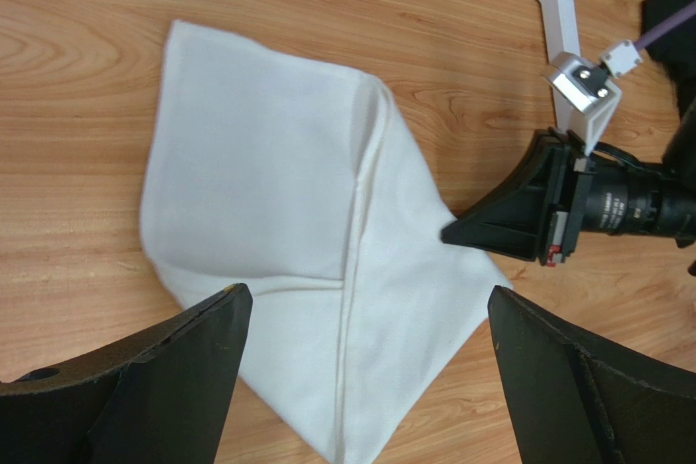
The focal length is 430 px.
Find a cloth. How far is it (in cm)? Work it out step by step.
Pixel: (293, 206)
Opposite edges: (165, 56), (435, 376)
Size in the image = √((435 − 165)² + (376 − 56)²) = 419 px
Real size ≈ 32.7 cm
Depth = focal length × real size ÷ size in the image = 430 × 32.7 ÷ 419 = 33.6 cm
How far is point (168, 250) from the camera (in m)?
0.286
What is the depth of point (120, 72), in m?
0.274
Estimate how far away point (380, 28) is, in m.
0.362
